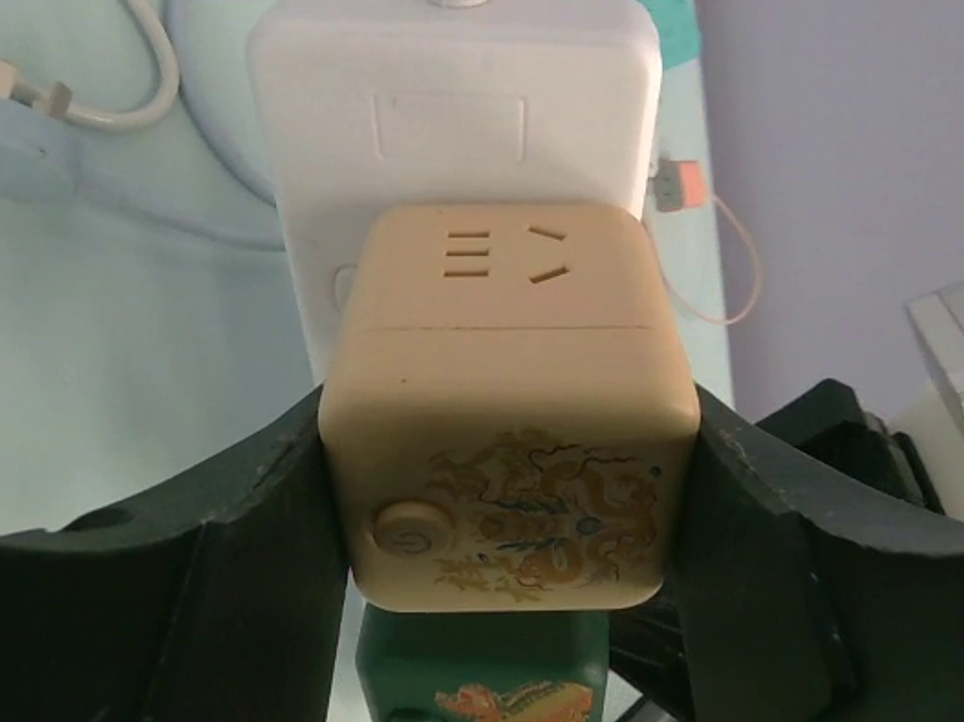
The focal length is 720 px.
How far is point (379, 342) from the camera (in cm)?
11.1
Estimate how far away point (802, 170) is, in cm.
70.0
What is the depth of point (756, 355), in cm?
73.4
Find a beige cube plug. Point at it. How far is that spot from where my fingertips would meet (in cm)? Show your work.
Where the fingertips would meet: pixel (513, 387), depth ~ 14.9 cm
Beige cube plug: pixel (509, 404), depth ~ 10.4 cm
Ahead = object depth - fingertip depth = 10.4 - 14.9 = -4.5 cm
Right of the fingertips ~ 0.0 cm
Down from the fingertips ~ -0.3 cm
Total distance = sqrt(ahead**2 + right**2 + down**2) = sqrt((-4.5)**2 + 0.0**2 + (-0.3)**2) = 4.5 cm
